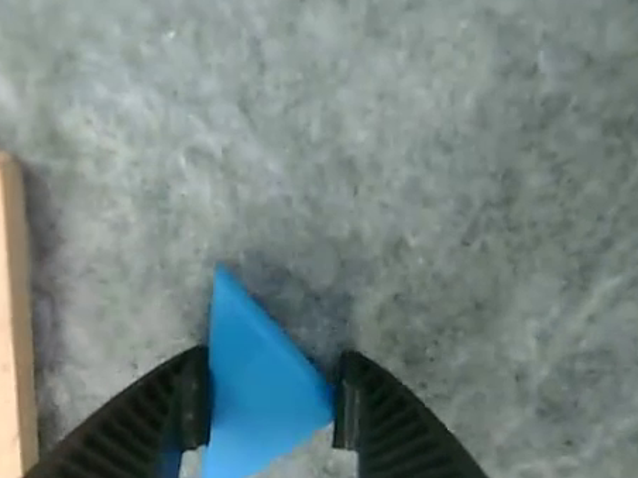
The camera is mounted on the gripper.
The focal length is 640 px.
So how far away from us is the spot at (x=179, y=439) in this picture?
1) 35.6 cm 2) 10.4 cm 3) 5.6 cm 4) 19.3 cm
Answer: 2)
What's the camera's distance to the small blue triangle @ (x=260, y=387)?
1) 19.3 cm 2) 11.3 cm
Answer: 2)
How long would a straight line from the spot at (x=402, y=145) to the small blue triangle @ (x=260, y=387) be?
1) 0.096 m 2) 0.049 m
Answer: 2)
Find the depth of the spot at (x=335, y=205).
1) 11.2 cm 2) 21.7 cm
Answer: 1)
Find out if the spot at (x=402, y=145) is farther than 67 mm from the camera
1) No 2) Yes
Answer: 2)
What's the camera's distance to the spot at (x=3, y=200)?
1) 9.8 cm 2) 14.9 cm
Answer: 1)
